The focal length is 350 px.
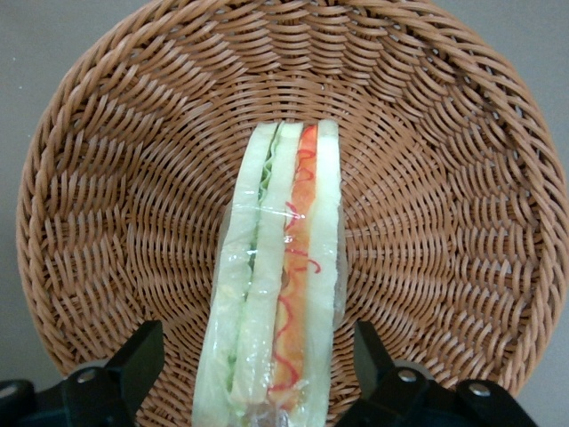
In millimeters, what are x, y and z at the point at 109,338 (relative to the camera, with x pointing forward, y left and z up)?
(218, 113, -77)

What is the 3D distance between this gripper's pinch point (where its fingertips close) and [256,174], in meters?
0.074

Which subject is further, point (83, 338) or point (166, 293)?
point (166, 293)

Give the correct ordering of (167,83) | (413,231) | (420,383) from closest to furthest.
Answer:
(420,383), (167,83), (413,231)

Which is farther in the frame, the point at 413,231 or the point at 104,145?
the point at 413,231

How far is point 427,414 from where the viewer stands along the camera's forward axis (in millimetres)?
99

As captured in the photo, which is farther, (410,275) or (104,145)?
(410,275)

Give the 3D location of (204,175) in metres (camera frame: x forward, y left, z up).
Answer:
(0.215, 0.052, 0.026)

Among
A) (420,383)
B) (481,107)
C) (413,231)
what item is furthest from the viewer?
(413,231)

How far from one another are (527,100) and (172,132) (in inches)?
7.50

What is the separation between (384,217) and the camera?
21.5cm

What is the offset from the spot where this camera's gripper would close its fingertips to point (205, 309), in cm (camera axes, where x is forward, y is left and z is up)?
(7.0, 4.3, -0.9)

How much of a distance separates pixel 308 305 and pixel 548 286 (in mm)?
130

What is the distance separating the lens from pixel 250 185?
0.165 meters

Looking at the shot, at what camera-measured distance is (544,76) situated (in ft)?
0.698

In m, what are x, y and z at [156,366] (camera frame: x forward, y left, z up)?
(0.142, 0.054, -0.061)

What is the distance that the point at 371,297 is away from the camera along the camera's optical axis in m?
0.227

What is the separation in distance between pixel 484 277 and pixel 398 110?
11.1cm

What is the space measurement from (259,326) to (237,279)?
0.021 metres

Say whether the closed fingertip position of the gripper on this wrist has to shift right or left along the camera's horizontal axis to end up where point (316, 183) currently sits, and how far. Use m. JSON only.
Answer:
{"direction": "right", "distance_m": 0.026}

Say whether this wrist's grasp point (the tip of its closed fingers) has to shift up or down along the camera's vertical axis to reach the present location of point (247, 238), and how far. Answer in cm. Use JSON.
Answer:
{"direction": "up", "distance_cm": 4.4}

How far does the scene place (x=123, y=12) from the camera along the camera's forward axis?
0.705ft

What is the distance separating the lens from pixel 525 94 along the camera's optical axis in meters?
0.160

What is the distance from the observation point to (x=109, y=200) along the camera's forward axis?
0.713 feet

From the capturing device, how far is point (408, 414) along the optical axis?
0.086m

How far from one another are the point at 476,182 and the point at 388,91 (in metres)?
0.073

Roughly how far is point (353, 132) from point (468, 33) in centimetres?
7.4
